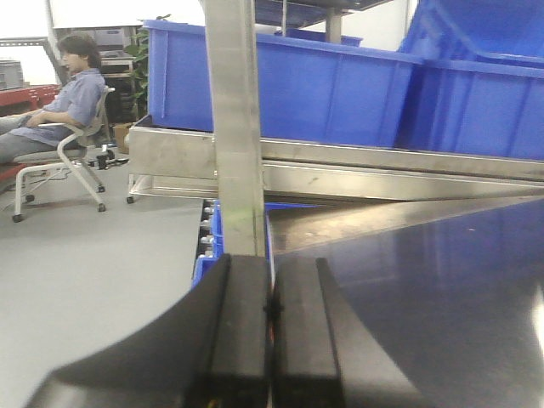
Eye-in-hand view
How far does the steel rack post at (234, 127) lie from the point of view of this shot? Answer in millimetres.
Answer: Approximately 569 mm.
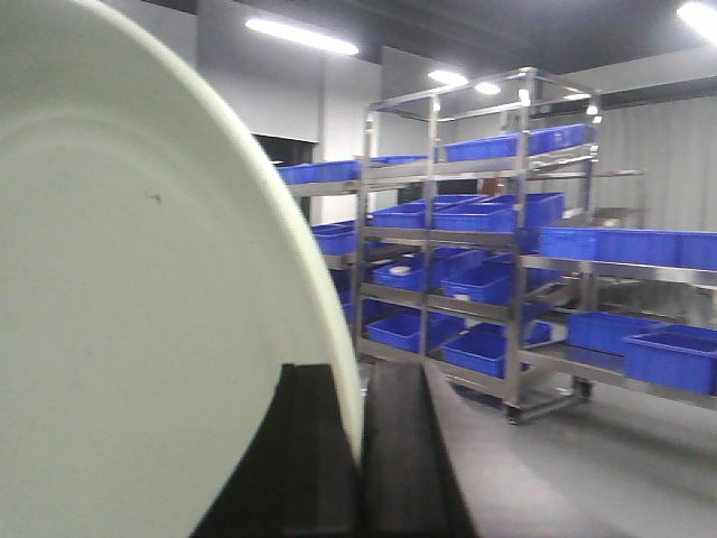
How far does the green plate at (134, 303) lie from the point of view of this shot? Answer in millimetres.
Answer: Approximately 180 mm.
